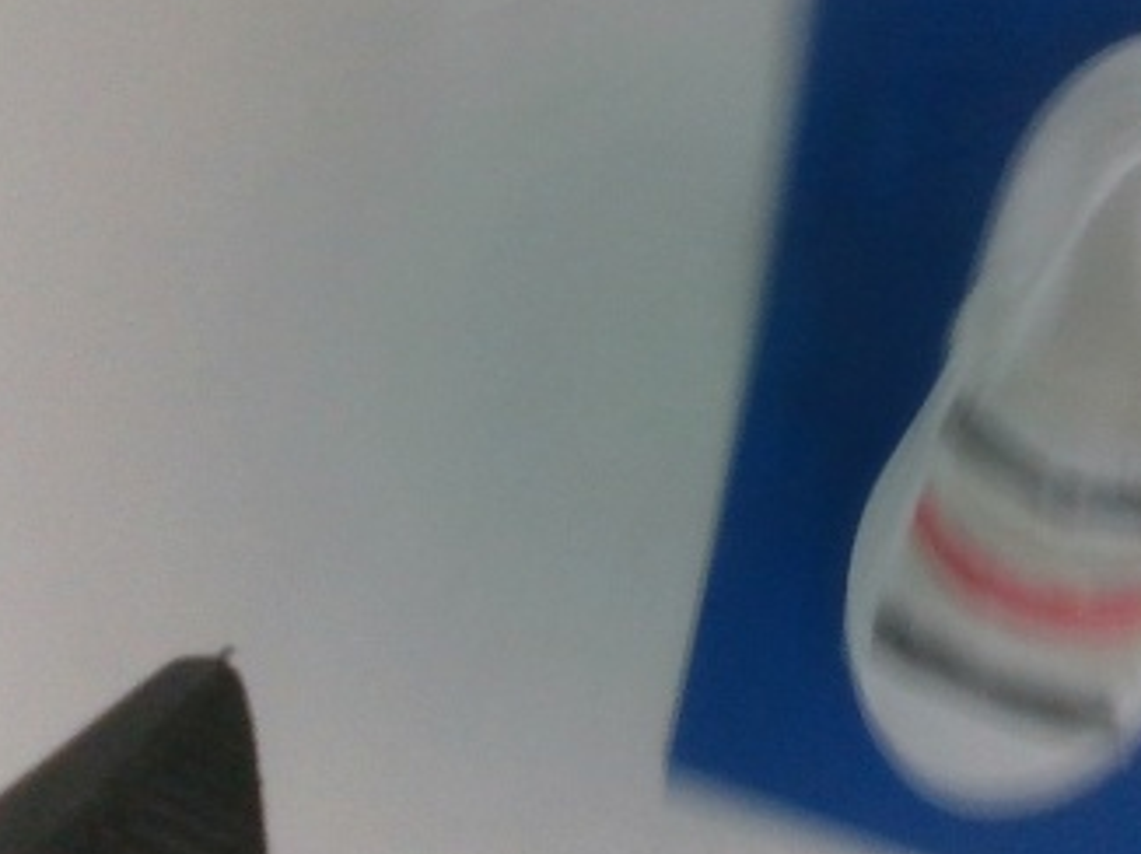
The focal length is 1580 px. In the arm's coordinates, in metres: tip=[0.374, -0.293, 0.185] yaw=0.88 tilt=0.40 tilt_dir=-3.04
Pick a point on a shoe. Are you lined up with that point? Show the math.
Shoe: at (1006, 610)
Spot straight below the gripper: (983, 445)
Error right in the picture: about 0.002 m
Error up in the picture: about -0.027 m
Picture right, in the arm's axes = (cos(yaw), sin(yaw)) = (cos(0.88), sin(0.88)) = (0.637, 0.771)
Picture up, in the arm's axes = (-sin(yaw), cos(yaw)) = (-0.771, 0.637)
Move = error right * picture right + error up * picture up = 0.002 * (0.637, 0.771) + (-0.027) * (-0.771, 0.637) = (0.022, -0.016) m
Goal = tip + move = (0.374, -0.293) + (0.022, -0.016) = (0.396, -0.309) m
Length of the move = sqrt(0.022^2 + (-0.016)^2) = 0.027 m
Lined up (within 0.02 m)? 0.027 >= 0.02, so no
